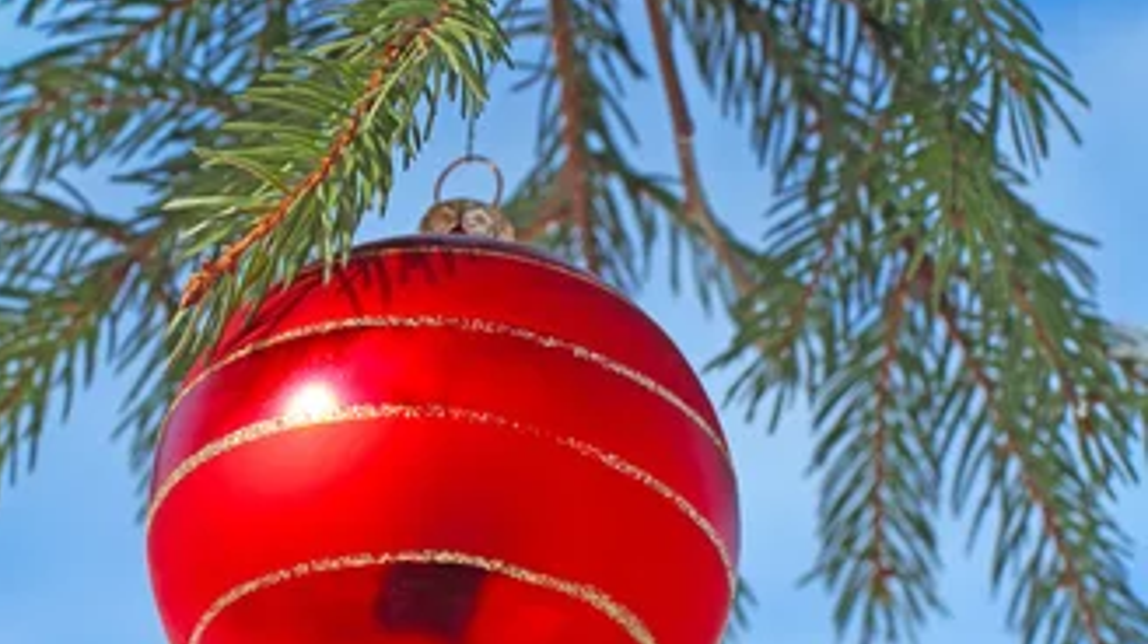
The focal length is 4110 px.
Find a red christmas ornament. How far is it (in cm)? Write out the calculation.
Pixel: (442, 526)
Endpoints: (155, 484), (729, 568)
Size in pixels = sqrt((729 - 155)**2 + (568 - 484)**2) = 580 px
Physical size ~ 6.5 cm
Depth = focal length * physical size / size in pixels = 4110 * 6.5 / 580 = 46.1 cm
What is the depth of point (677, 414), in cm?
46.9
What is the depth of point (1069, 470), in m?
0.619
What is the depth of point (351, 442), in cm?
45.4
